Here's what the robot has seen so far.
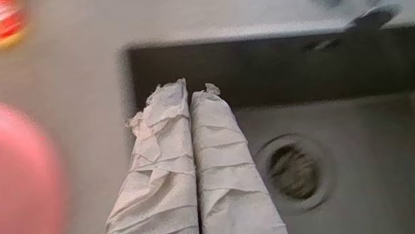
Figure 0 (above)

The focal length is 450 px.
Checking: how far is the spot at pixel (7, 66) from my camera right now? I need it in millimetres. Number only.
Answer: 442
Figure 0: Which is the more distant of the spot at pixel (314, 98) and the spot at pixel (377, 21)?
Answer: spot at pixel (314, 98)
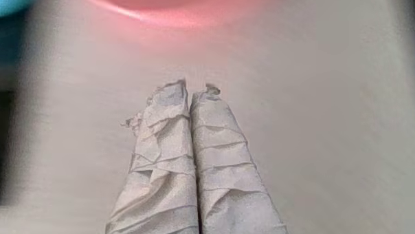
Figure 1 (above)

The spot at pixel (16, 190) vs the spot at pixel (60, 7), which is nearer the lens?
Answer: spot at pixel (16, 190)
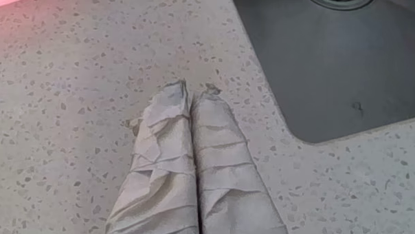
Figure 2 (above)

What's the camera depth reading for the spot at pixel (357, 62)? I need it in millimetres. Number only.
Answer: 595
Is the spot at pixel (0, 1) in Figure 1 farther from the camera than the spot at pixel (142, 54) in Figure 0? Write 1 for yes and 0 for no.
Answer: 0
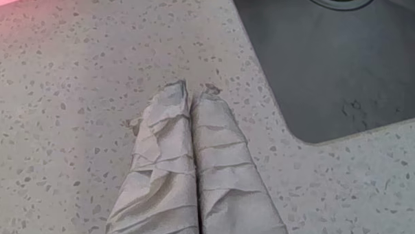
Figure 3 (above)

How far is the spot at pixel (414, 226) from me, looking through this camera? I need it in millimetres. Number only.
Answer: 280
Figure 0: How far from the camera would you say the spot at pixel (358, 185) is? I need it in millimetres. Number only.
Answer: 716
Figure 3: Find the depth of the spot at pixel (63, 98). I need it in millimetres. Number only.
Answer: 284
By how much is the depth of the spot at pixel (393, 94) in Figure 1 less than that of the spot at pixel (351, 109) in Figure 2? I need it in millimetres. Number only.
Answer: 228
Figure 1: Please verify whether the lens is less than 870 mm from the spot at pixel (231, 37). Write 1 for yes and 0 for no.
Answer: 1
